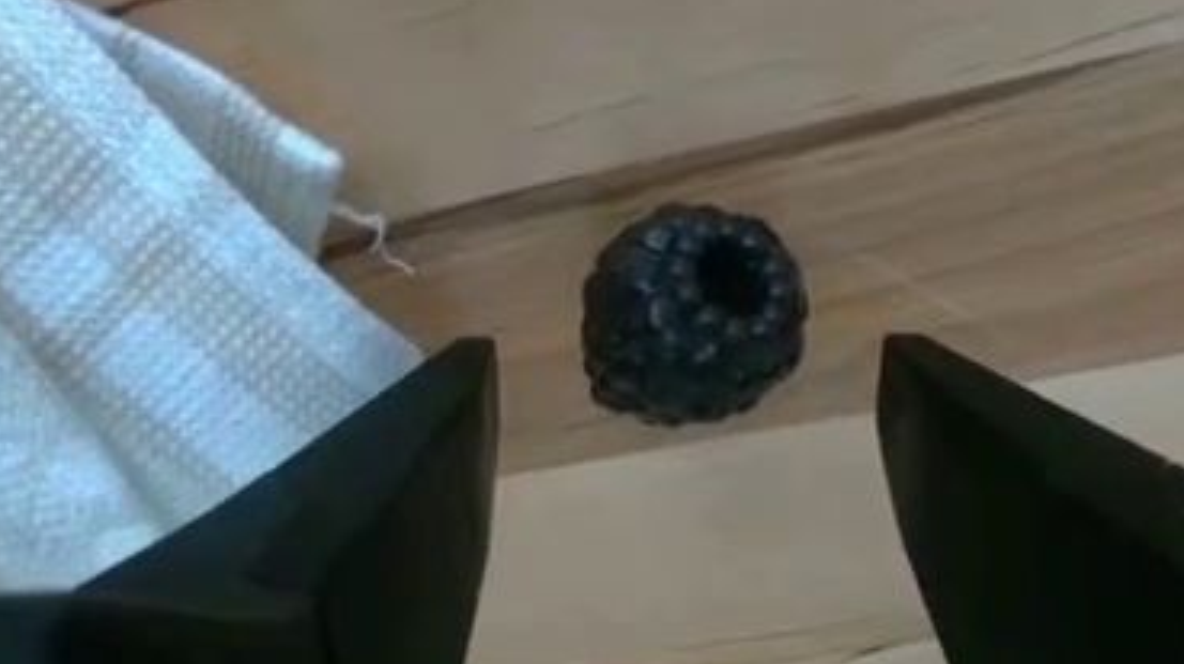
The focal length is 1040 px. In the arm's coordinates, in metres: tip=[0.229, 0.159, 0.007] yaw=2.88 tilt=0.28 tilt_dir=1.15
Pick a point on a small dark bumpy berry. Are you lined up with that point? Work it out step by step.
Small dark bumpy berry: at (694, 290)
Going straight down, the gripper lands at: (700, 379)
Offset right in the image ≈ -0.001 m
Offset up in the image ≈ 0.011 m
Image right, in the arm's axes = (cos(yaw), sin(yaw)) = (cos(2.88), sin(2.88)) = (-0.966, 0.259)
Image up, in the arm's axes = (-sin(yaw), cos(yaw)) = (-0.259, -0.966)
Move = offset right × image right + offset up × image up = -0.001 × (-0.966, 0.259) + 0.011 × (-0.259, -0.966) = (-0.002, -0.011) m
New position = tip + move = (0.229, 0.159) + (-0.002, -0.011) = (0.227, 0.148) m
Distance to move = √((-0.002)² + (-0.011)²) = 0.011 m
Lined up (within 0.02 m)? 0.011 < 0.02, so yes
